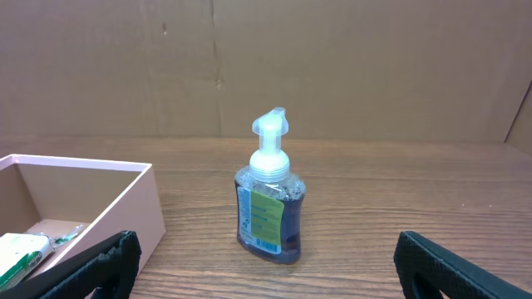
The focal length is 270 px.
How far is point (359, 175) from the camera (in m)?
0.488
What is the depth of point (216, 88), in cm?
58.8
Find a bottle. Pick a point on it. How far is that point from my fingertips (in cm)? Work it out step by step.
Where the fingertips would meet: at (263, 247), depth ~ 9.5 cm
Bottle: at (270, 188), depth ~ 27.6 cm
Forward = object depth - fingertip depth = 27.6 - 9.5 = 18.1 cm
Right of the fingertips ~ 0.7 cm
Down from the fingertips ~ 0.6 cm
Total distance = sqrt(forward**2 + right**2 + down**2) = sqrt(18.1**2 + 0.7**2 + 0.6**2) = 18.1 cm
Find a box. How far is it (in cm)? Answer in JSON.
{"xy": [63, 192], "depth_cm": 34.5}
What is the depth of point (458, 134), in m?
0.620
